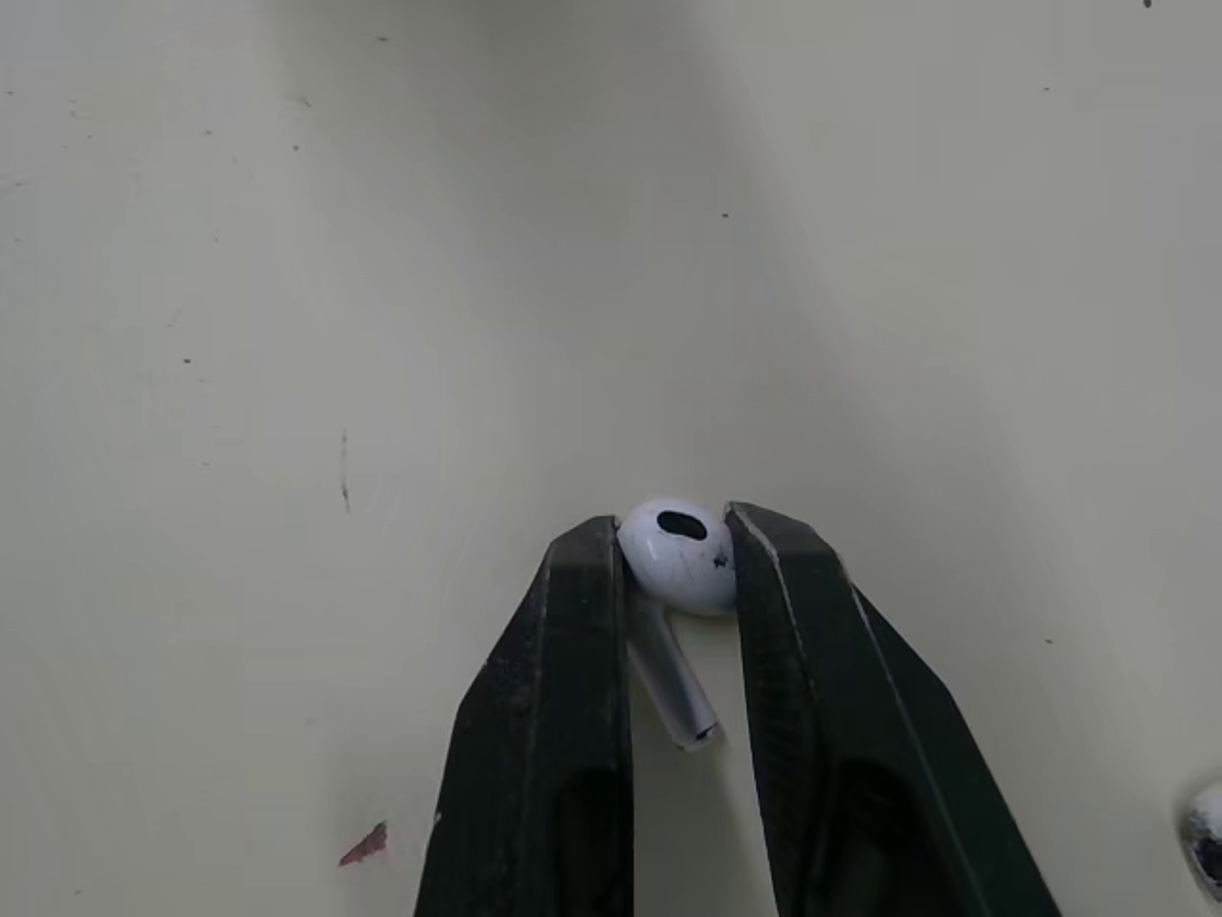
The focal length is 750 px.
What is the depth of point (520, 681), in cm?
6.8
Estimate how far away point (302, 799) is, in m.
0.093
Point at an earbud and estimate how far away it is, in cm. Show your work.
Location: (676, 545)
Opposite edges: (671, 498), (694, 749)
Apparent size = sqrt((694 - 671)^2 + (749 - 498)^2) = 252 px
Actual size ≈ 3.2 cm
Depth = focal length * actual size / apparent size = 750 * 3.2 / 252 = 9.5 cm
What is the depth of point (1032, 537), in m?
0.108
